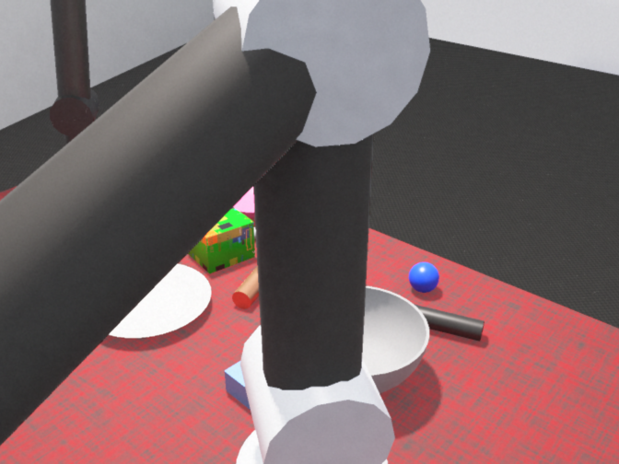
Query: Tell me the distance between the point at (460, 274) and the point at (87, 123). In cm, please. Leave out the unit.
Result: 63.1
Query: Let me know the depth of the point at (101, 209). In cm, please. Leave out the unit.
Result: 29.0
Query: Camera-to-box seen at (226, 243) range? In cm, please. Leave out the unit.
Result: 89.6
Query: distance the ball seen at (424, 277) and the box seen at (226, 243)
In cm, please. Leave out the unit.
Result: 27.0
